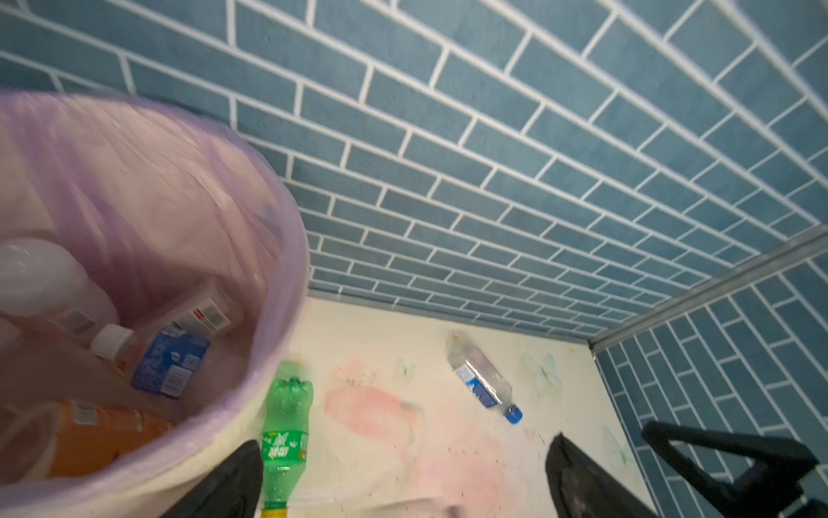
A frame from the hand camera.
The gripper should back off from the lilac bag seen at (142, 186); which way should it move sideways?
Right
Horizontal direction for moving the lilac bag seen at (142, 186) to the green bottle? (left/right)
Right
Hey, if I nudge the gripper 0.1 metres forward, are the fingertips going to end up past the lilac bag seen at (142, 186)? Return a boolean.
False
